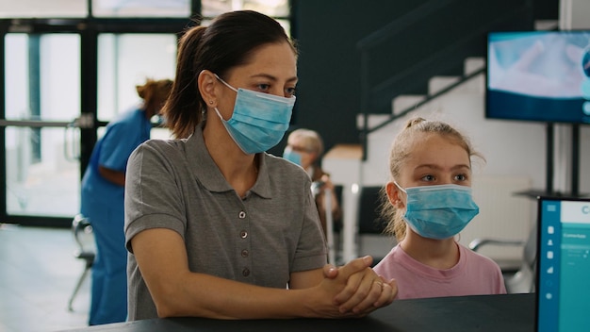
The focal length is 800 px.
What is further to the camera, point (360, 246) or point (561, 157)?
point (561, 157)

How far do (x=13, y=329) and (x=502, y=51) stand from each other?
12.5 feet

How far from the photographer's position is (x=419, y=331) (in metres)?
1.25

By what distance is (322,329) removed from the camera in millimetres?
1244

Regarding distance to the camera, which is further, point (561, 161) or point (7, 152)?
point (7, 152)

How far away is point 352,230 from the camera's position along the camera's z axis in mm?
5328

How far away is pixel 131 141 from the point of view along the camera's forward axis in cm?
389

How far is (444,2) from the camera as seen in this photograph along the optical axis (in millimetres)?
6871

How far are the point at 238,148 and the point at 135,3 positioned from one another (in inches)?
245

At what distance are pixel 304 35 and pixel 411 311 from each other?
19.4 ft

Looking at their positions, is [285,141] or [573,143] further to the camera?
[285,141]

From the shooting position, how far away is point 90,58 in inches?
293

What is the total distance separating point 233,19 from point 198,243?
0.45m

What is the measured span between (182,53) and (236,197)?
35 cm

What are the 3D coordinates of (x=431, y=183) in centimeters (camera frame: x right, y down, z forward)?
(32, 4, 189)

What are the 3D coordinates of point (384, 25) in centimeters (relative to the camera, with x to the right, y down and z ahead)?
(78, -123, 701)

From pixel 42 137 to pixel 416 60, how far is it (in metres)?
3.68

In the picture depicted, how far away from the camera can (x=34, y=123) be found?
7691mm

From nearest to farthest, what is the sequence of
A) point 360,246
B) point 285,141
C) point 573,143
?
point 360,246 < point 573,143 < point 285,141

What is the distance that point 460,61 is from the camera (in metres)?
6.69

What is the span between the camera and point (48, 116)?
776cm

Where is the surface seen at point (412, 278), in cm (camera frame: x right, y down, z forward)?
(27, 26, 183)

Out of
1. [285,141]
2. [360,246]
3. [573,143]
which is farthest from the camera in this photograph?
[285,141]
